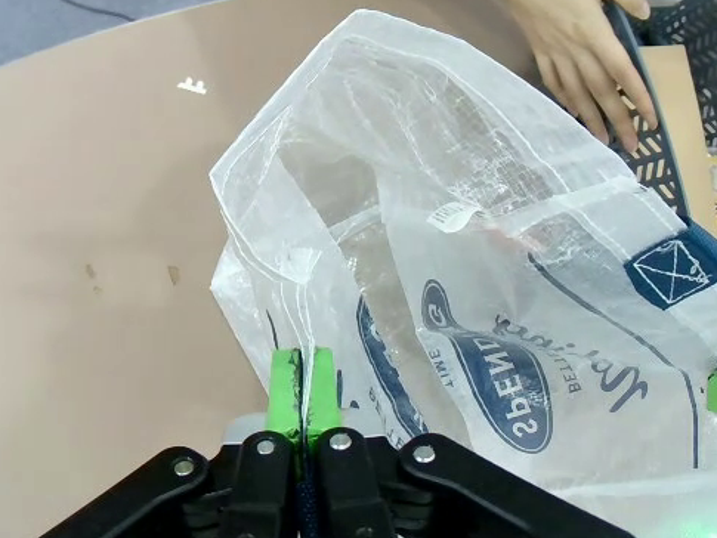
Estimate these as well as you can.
- From this vantage point, how far off is the spot at pixel (77, 64) in inches? Leave out the unit.
= 13.3
- What's the depth to the spot at pixel (160, 197) in inches? Leave out the unit.
= 13.9
- Depth estimate for the spot at pixel (608, 77), please. In inches, please. Leave out the unit.
= 13.1
